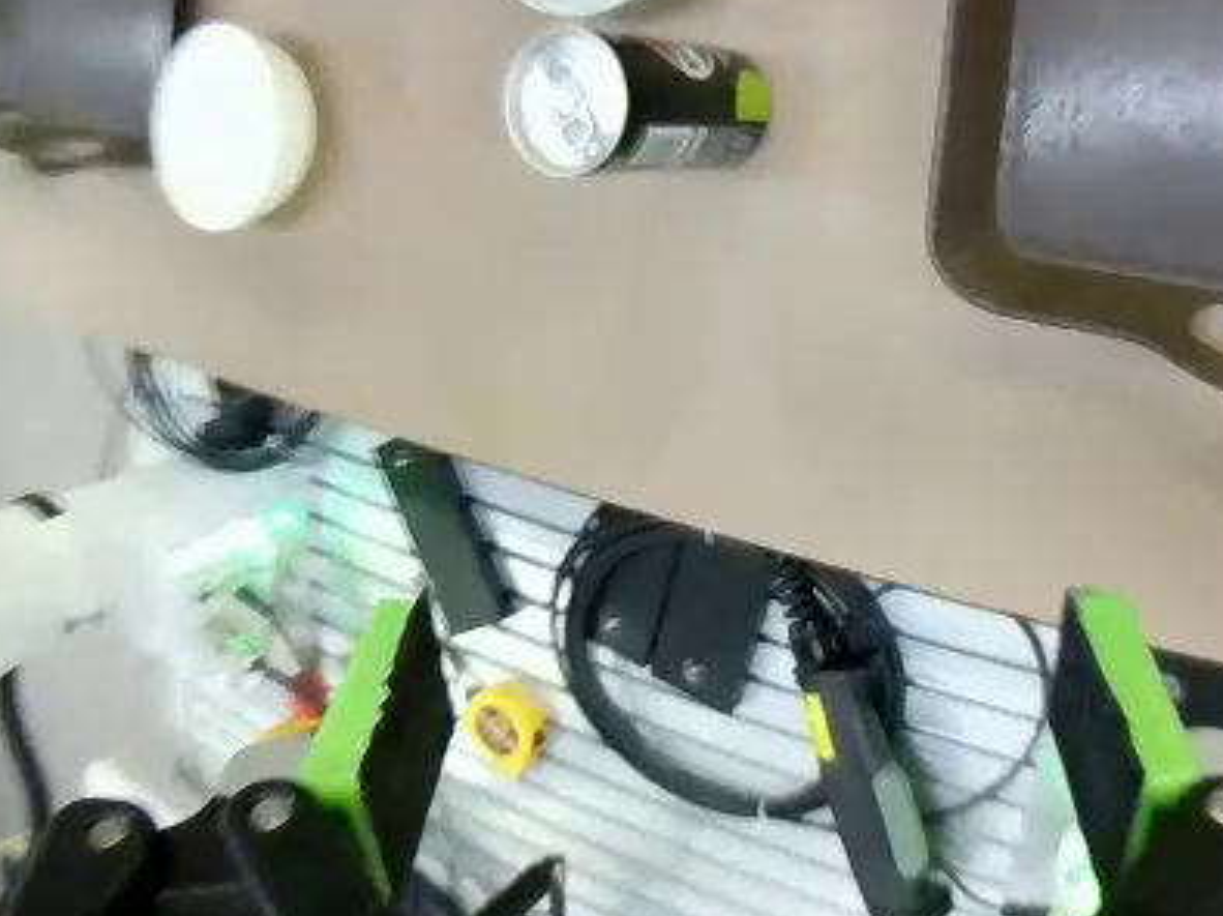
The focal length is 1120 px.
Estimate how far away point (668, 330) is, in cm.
50.3
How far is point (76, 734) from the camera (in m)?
2.500
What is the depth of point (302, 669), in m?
0.848
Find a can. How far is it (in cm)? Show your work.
Location: (600, 100)
Endpoints: (637, 38), (637, 169)
Apparent span = 169 − 38 = 131 px
Actual span ≈ 4.6 cm
Depth = focal length × actual span / apparent span = 1120 × 4.6 / 131 = 39.3 cm
